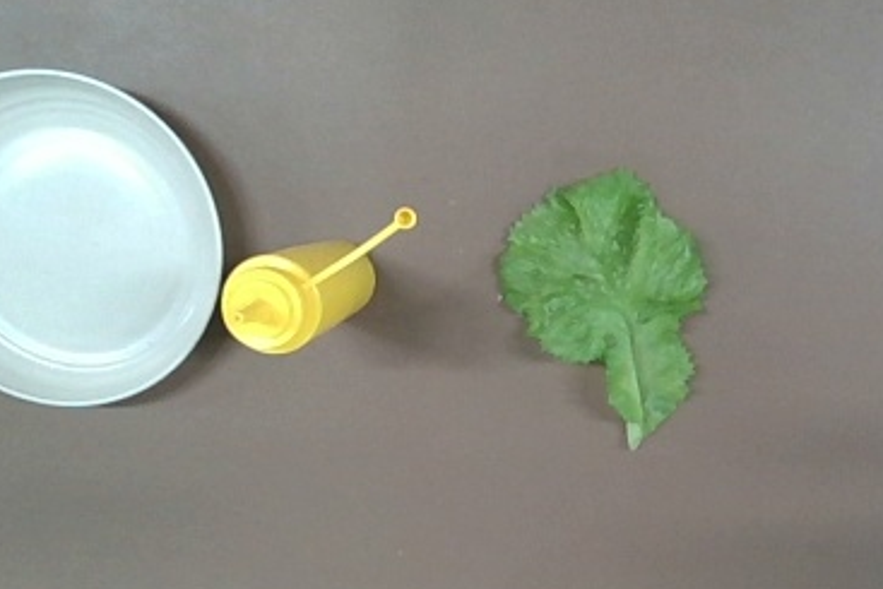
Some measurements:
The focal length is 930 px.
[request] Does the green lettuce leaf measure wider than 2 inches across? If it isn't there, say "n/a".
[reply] yes
